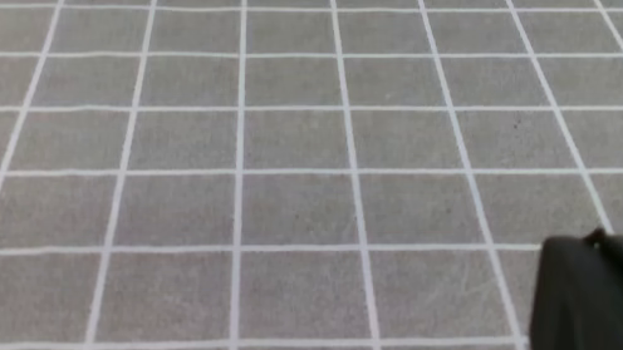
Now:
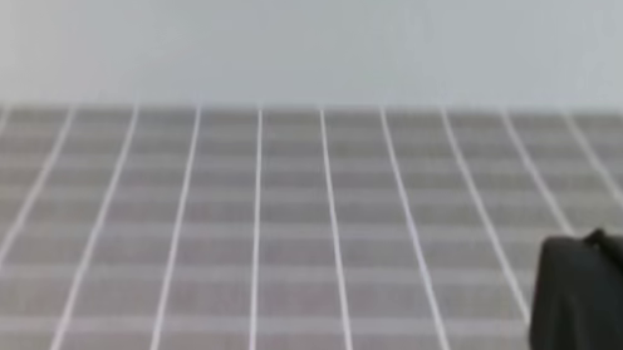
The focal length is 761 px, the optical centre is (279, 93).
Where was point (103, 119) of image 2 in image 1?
out of view
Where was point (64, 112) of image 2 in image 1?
out of view
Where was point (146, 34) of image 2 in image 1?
out of view
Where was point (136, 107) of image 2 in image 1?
out of view
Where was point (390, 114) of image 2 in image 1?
out of view
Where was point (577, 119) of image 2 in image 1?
out of view
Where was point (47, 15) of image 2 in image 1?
out of view
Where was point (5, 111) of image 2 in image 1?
out of view
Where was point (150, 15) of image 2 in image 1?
out of view
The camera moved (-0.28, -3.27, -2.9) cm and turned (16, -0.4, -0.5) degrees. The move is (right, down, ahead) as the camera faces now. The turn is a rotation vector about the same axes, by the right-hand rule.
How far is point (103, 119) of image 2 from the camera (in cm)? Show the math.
Same point in image 1: out of view, so can't triangulate
Depth by eye ≈ 63.5 cm
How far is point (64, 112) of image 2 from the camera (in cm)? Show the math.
Same point in image 1: out of view, so can't triangulate
Depth by eye ≈ 64.4 cm
